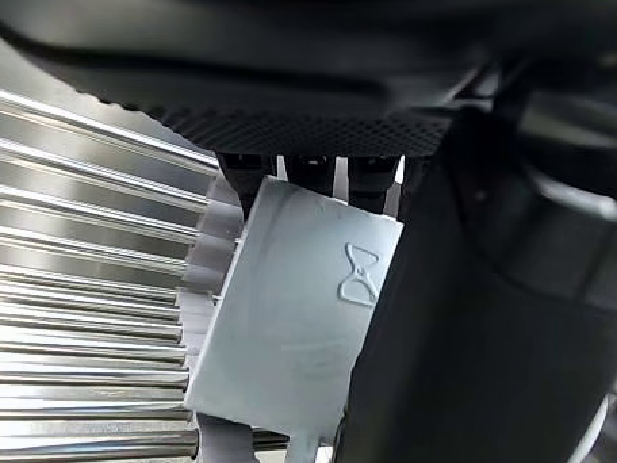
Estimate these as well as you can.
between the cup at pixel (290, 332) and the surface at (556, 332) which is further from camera The cup at pixel (290, 332)
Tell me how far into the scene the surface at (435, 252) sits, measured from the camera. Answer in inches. 1.9 inches
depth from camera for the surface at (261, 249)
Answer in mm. 104 millimetres
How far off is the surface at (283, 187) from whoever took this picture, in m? 0.109 metres
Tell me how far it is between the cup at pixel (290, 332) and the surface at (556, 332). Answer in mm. 64 millimetres
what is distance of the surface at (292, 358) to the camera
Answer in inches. 3.8 inches
